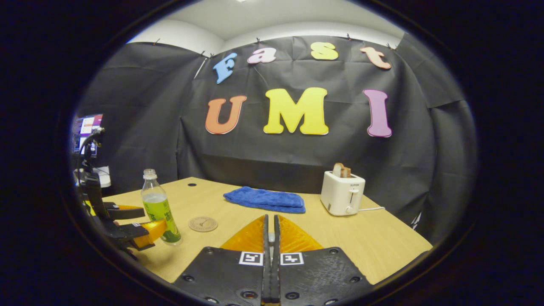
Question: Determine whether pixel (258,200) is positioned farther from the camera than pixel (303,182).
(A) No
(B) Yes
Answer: (A)

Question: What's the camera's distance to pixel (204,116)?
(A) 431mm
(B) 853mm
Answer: (B)

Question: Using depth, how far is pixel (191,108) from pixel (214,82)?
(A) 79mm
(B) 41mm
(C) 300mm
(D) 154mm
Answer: (C)

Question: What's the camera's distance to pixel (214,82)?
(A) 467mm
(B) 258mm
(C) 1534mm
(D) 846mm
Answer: (D)

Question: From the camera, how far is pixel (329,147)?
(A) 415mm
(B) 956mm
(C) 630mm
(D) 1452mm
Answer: (C)

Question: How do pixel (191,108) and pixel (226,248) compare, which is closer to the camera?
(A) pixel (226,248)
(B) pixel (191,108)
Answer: (A)

